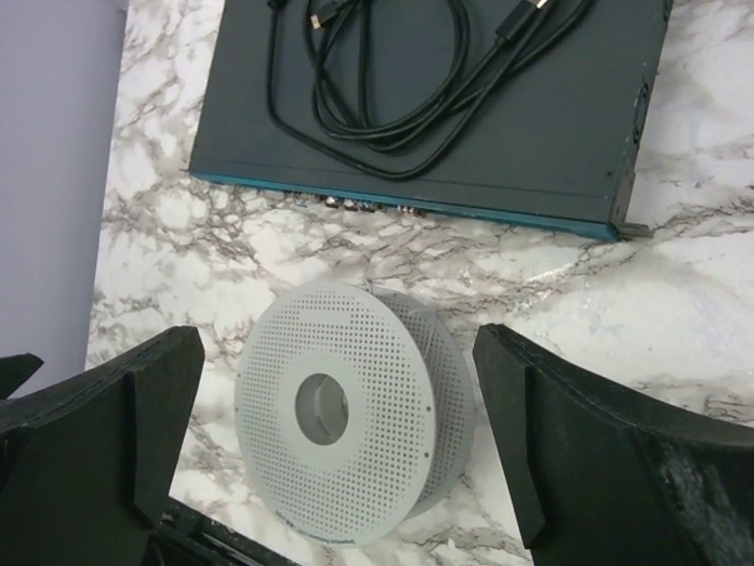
Can you tell me the distance from the gripper's fingers to the translucent whitish round plastic spool seen at 355,395?
Answer: about 8.8 inches
